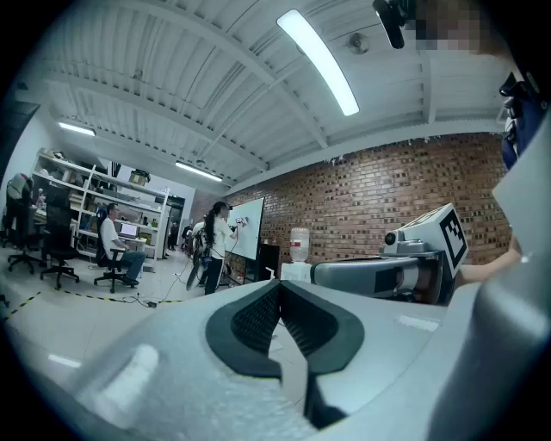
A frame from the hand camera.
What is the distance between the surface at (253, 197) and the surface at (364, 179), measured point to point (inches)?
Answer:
86.3 inches
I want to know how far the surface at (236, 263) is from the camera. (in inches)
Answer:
85.6 inches
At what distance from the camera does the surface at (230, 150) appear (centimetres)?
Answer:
220.9 centimetres
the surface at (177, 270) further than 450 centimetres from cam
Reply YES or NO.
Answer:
NO
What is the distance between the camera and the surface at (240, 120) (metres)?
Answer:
1.705 metres
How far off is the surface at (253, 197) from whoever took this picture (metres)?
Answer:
2.899 metres
